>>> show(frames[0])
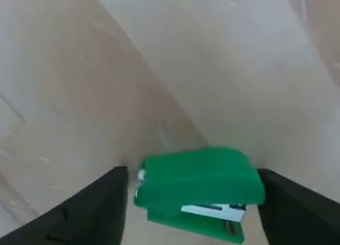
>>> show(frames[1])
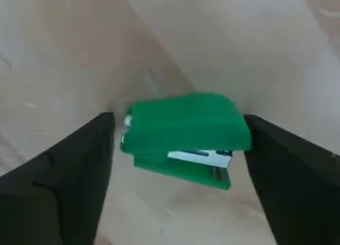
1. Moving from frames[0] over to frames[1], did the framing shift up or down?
Down
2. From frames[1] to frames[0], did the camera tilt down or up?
Up
